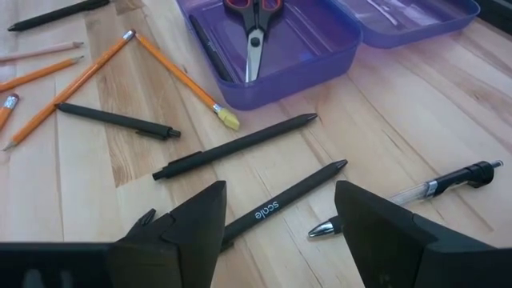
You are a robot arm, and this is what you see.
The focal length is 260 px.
Prompt: What is the fingertip distance to the black pen at (200, 158) in m?
Response: 0.116 m

Prompt: How far ahead along the tool axis is the scissors from the TCP in m?
Response: 0.235 m

Prompt: In the wrist view, how should the gripper be shifted to sit in line with the scissors in m?
Response: Left: 0.007 m and up: 0.091 m

